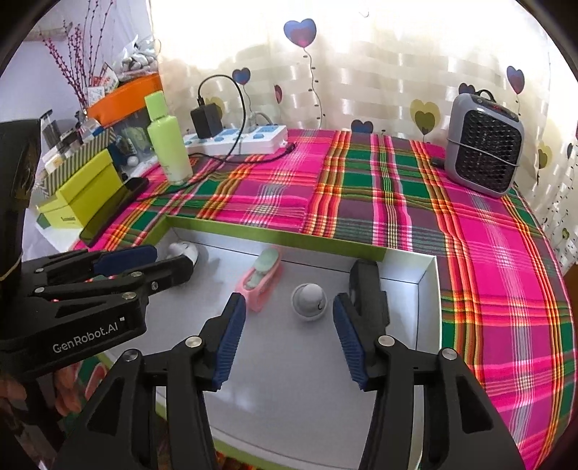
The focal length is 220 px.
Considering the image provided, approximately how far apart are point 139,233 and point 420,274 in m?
0.311

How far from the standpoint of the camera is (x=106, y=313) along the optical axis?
63 mm

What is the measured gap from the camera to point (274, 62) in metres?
0.339

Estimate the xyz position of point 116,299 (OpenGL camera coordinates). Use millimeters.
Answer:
(-73, -24, -72)

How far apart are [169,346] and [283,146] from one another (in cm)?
32.8

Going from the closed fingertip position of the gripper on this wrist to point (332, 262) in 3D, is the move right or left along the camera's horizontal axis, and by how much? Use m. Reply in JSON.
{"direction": "right", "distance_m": 0.032}

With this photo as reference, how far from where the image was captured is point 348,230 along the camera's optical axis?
20.1 centimetres

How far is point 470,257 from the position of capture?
159 mm

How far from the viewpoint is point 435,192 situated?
0.746ft

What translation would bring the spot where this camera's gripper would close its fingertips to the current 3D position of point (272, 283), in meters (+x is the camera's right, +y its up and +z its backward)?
(-0.012, 0.007, -0.033)

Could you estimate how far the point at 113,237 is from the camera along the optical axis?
24.9 centimetres

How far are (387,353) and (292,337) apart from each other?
83 millimetres

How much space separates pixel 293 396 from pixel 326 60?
1.555 feet

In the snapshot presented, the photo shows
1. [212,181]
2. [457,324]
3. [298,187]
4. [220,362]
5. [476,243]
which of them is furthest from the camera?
[212,181]

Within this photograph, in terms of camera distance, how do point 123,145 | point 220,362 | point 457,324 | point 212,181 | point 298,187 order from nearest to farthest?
point 220,362
point 457,324
point 298,187
point 212,181
point 123,145

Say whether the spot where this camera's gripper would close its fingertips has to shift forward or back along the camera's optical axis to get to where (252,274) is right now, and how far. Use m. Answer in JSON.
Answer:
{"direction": "forward", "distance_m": 0.028}

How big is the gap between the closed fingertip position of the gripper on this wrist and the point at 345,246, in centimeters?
5.5

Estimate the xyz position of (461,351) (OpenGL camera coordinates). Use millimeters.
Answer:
(124, -78, -108)

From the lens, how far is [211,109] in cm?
34.6

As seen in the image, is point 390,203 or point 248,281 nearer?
point 248,281

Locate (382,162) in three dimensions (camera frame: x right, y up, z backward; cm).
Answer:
(13.7, 11.6, -28.6)

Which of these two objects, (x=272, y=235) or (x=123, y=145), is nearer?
(x=272, y=235)

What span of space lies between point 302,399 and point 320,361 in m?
0.028

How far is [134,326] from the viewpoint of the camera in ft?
0.243

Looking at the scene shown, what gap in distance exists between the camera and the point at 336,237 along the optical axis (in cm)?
19.7

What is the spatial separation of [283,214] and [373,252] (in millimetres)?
110

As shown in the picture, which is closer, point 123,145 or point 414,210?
point 414,210
